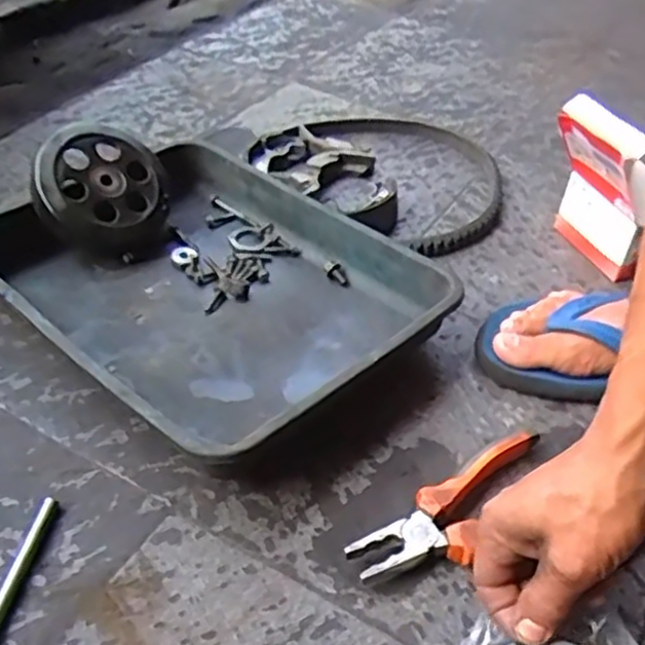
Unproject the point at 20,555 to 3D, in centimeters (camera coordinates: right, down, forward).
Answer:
(-18.6, 14.3, 43.0)

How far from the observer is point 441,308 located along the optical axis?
0.547m

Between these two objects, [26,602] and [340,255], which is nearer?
[26,602]

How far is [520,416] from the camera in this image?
54.9 cm

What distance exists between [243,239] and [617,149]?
332 millimetres

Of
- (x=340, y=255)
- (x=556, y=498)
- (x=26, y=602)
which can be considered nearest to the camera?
(x=556, y=498)

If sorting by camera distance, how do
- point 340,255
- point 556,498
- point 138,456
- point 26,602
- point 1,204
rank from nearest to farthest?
point 556,498
point 26,602
point 138,456
point 340,255
point 1,204

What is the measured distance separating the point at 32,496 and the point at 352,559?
0.718 ft

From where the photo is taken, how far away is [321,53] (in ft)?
3.355

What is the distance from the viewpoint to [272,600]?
1.398ft

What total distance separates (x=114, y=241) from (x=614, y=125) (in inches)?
17.01

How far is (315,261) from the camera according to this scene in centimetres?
67.1

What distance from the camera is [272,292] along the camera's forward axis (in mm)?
633

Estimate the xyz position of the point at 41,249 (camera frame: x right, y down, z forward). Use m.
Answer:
(-0.246, -0.062, 0.644)

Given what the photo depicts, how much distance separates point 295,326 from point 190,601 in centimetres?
25.4

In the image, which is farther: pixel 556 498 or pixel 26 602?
pixel 26 602

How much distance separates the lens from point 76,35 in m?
1.191

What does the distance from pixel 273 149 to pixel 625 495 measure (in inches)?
21.76

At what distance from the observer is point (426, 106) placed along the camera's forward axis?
3.043ft

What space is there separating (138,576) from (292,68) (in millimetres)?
736

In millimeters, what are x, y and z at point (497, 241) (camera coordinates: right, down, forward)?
(173, -78, 719)

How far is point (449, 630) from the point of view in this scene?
1.366ft

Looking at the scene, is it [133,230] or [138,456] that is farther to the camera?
[133,230]
